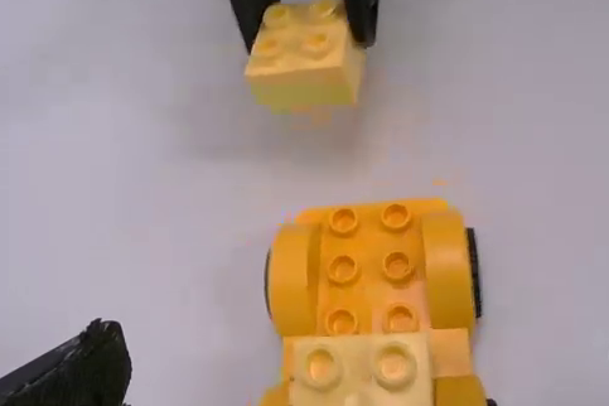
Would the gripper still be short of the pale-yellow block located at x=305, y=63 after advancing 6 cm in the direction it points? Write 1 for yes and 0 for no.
1
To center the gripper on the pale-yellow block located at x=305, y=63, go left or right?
left
